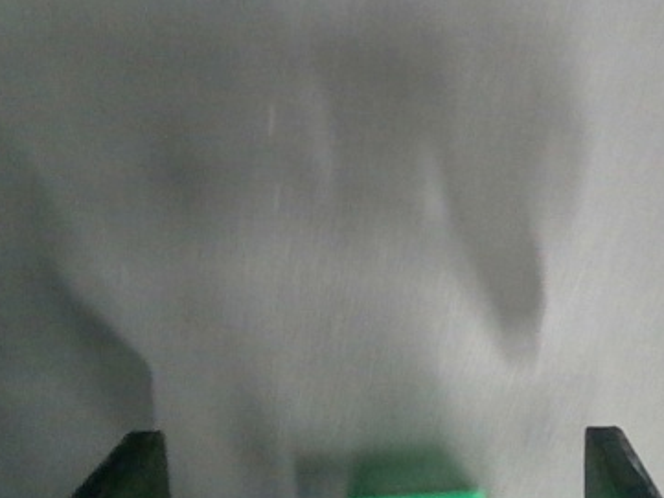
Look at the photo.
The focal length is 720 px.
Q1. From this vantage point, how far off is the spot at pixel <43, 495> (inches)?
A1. It's about 6.7 in away.

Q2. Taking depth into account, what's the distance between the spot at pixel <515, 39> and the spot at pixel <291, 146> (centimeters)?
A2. That's roughly 4.6 cm.

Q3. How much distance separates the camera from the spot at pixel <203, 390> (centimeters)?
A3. 15.9 cm, roughly.

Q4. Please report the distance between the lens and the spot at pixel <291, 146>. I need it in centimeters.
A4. About 13.4 cm from the camera.

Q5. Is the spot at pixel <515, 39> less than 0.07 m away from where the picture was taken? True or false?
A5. false

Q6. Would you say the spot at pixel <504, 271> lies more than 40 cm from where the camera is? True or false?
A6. false

